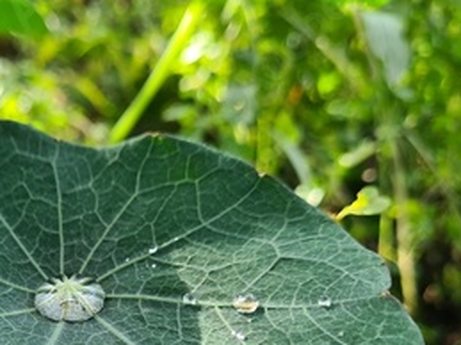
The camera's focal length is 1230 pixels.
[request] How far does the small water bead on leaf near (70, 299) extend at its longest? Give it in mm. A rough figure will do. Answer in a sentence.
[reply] The real-world length of the small water bead on leaf near (70, 299) comes to approximately 12 mm.
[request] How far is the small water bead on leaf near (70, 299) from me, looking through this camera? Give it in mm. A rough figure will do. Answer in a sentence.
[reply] The small water bead on leaf near (70, 299) has a depth from the camera of 205 mm.
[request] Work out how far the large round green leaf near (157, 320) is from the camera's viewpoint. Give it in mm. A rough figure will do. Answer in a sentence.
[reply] The depth of the large round green leaf near (157, 320) is 201 mm.
